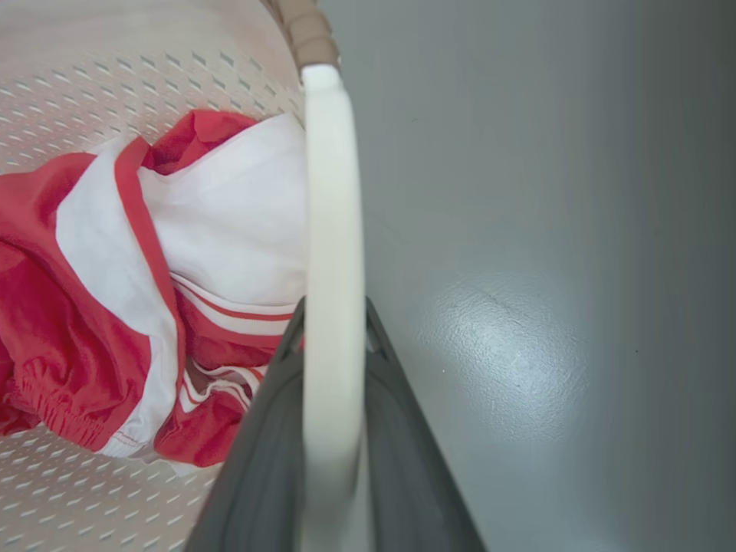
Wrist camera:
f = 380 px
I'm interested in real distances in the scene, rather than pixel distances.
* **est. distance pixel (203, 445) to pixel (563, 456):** 17.4 cm
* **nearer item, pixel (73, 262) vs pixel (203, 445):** pixel (73, 262)
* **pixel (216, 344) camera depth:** 17.5 cm
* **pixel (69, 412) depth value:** 15.4 cm
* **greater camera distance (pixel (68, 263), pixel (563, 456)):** pixel (563, 456)
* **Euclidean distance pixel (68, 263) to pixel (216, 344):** 7.5 cm
